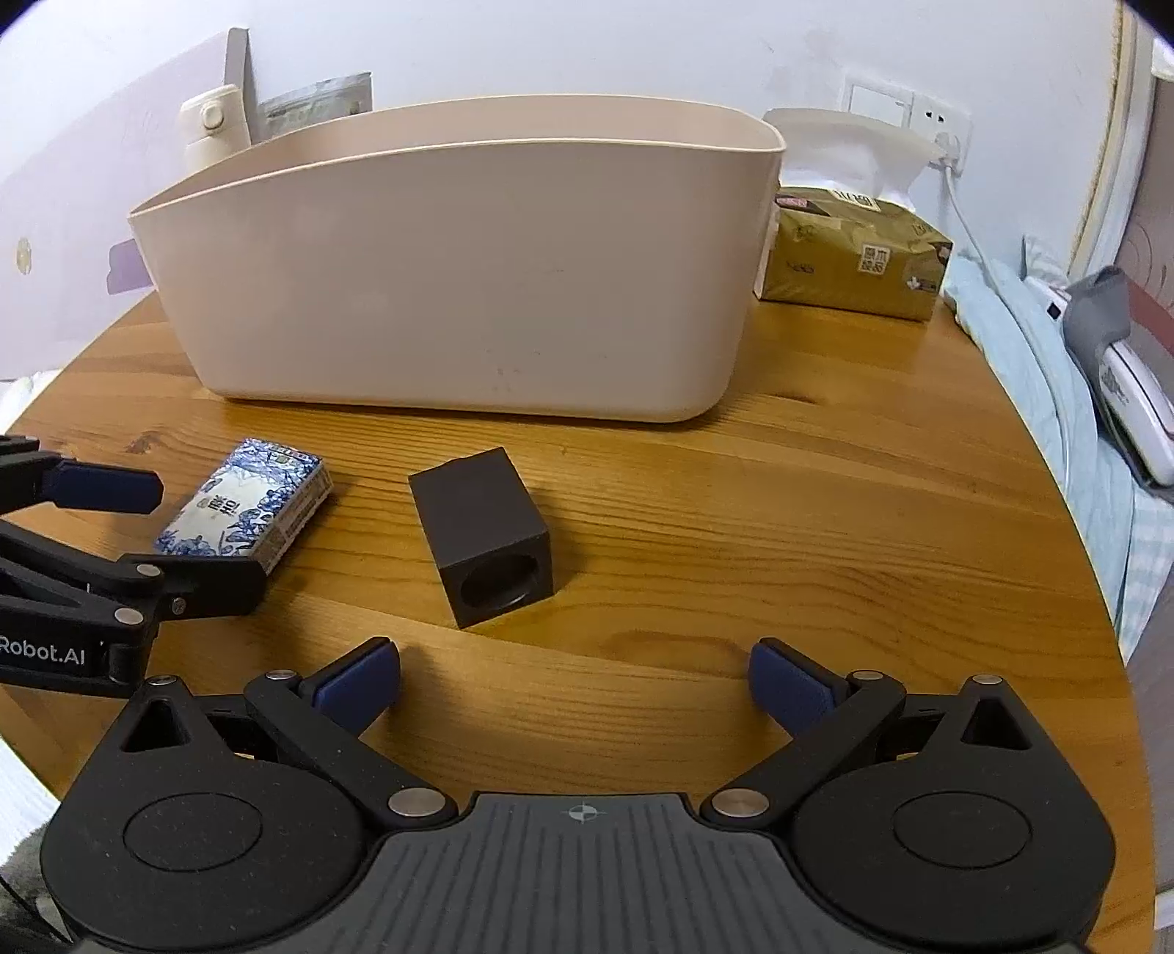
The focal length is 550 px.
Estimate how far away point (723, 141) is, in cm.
25.4
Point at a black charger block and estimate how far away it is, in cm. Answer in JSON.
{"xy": [483, 525], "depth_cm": 15.2}
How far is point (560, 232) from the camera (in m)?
0.152
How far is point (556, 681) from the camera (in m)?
0.154
